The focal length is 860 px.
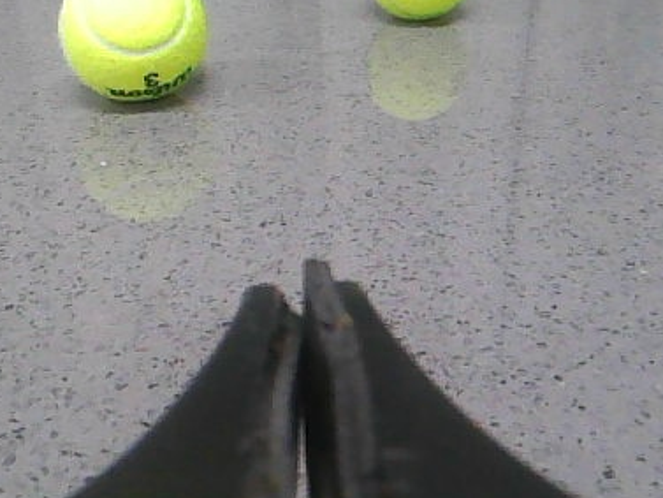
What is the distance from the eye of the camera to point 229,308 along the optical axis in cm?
26.2

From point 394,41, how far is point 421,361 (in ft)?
0.929

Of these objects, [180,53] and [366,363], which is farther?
[180,53]

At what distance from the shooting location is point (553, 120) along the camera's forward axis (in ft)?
1.253

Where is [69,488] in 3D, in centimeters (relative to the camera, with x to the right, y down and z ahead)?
(-5.9, 5.4, 20.2)

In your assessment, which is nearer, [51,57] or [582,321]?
[582,321]

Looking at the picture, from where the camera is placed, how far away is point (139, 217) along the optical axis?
0.311 metres

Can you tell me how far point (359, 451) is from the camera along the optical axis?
0.267ft

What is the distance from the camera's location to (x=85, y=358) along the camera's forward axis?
243 millimetres

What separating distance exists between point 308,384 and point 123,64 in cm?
29.3

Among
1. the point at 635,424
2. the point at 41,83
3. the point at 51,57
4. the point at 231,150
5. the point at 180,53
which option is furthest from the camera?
the point at 51,57

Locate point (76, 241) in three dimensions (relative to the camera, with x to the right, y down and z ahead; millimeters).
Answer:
(-88, -2, 296)

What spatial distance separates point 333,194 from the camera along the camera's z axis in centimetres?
32.4

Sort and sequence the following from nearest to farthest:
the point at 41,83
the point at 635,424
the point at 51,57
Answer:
the point at 635,424, the point at 41,83, the point at 51,57

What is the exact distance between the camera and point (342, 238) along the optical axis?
0.972ft

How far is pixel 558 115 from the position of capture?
1.272 ft

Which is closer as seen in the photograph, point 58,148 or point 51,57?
point 58,148

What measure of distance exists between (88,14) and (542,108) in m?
0.209

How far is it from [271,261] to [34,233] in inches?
3.42

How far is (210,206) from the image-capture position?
1.039 ft

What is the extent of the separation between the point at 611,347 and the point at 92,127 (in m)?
0.242

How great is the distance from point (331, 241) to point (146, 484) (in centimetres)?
22.3

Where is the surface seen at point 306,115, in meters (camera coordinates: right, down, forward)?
(-0.011, -0.061, 0.391)
